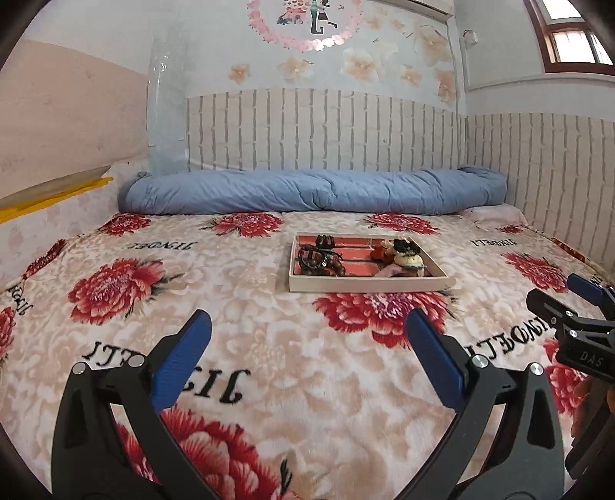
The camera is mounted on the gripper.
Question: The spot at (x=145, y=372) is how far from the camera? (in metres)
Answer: About 0.060 metres from the camera.

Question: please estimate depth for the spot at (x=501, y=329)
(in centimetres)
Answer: Looks like 30.6 centimetres.

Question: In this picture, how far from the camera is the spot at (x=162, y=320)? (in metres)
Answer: Maybe 0.328 metres.

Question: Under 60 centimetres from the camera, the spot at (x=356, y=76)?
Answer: Nope.

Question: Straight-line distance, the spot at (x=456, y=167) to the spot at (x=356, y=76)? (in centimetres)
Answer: Close to 91.9 centimetres.

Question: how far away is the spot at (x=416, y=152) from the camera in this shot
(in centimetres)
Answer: Its depth is about 133.2 centimetres.

